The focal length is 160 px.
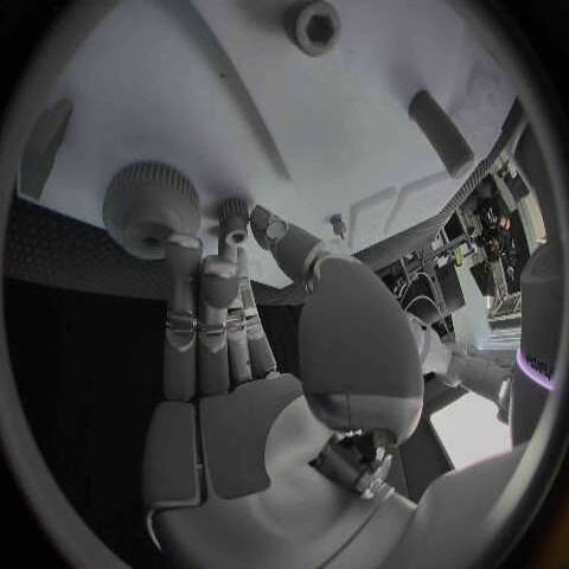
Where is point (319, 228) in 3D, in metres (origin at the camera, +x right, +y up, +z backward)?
(0.043, 0.049, -0.168)

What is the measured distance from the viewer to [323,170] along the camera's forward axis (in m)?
0.087

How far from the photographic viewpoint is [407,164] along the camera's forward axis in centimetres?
9.8

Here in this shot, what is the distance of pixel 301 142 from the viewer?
0.211 feet

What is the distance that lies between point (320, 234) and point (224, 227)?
12.0 cm

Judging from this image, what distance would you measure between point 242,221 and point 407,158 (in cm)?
13.9

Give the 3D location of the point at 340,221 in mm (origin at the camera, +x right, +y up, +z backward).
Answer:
(62, 52, -152)

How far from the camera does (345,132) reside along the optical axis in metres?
0.064

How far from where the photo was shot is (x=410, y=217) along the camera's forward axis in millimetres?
198

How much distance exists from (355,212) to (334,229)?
0.026 m

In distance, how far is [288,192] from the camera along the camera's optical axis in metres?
0.109

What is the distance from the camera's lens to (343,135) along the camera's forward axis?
6.6 centimetres

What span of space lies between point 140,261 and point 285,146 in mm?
145

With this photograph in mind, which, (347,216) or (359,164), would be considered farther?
(347,216)

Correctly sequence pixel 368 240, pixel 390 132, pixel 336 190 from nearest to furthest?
pixel 390 132, pixel 336 190, pixel 368 240

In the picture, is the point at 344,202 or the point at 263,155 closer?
the point at 263,155

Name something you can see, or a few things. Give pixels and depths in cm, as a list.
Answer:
- larger ribbed wheel (152, 208): 5.9 cm
- small ribbed knob (234, 213): 9.5 cm

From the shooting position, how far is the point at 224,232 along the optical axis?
97mm
